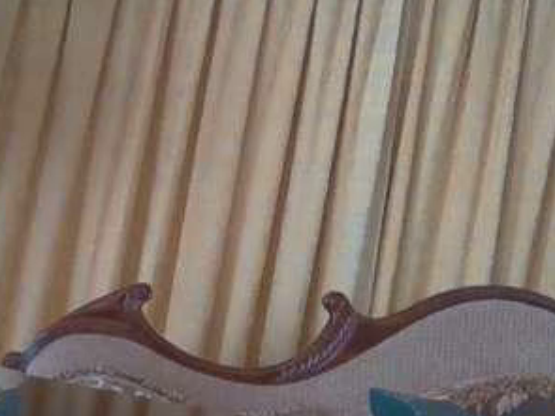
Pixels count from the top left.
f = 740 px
> depth check: the spot at (128, 241) beyond the spot at (463, 369)?
Yes.
> Tell which is farther away: the spot at (271, 400) or the spot at (237, 106).
The spot at (237, 106).
> Roughly how much farther back than the spot at (426, 305) is the spot at (228, 21)?
0.48 metres.
> Camera-to-spot at (206, 89) range?
2.67 metres.
